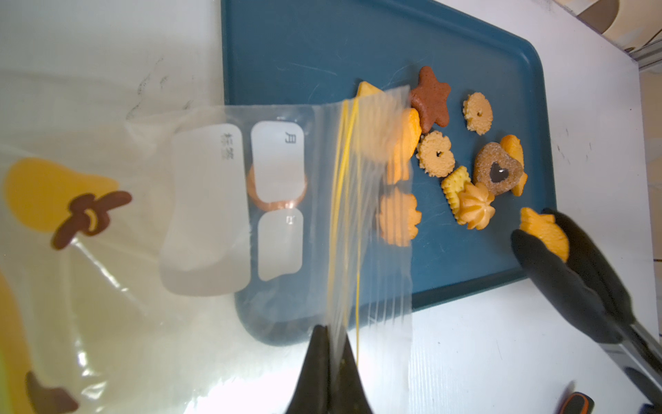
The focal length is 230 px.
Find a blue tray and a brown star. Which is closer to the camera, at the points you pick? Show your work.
Blue tray: pixel (302, 49), depth ≈ 17.6 cm
Brown star: pixel (428, 97), depth ≈ 20.0 cm
Compare the depths: 17.6 < 20.0
Closer to the camera: blue tray
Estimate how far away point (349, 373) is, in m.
0.069
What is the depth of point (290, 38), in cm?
17.4
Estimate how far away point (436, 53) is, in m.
0.233
